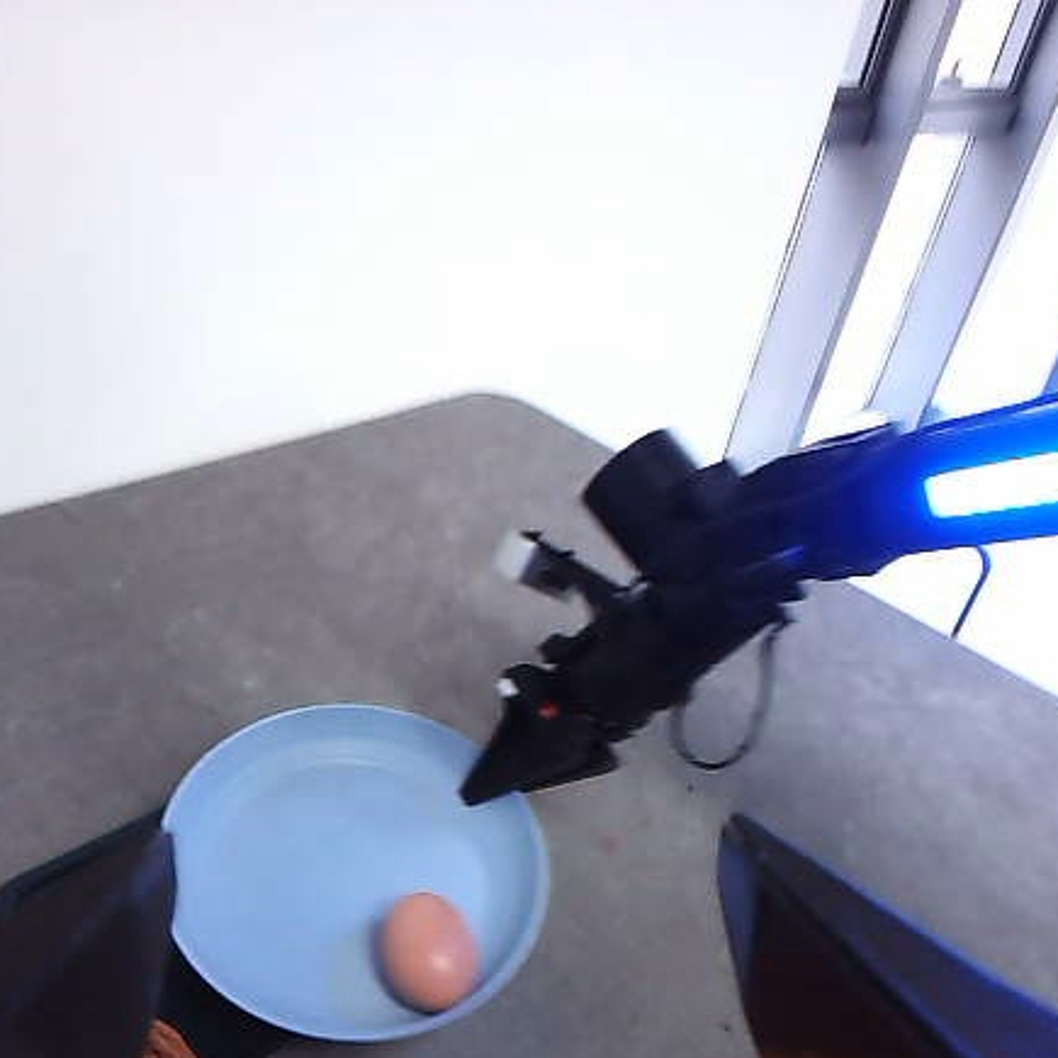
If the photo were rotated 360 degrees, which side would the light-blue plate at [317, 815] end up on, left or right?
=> left
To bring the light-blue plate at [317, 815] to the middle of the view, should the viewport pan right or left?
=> left
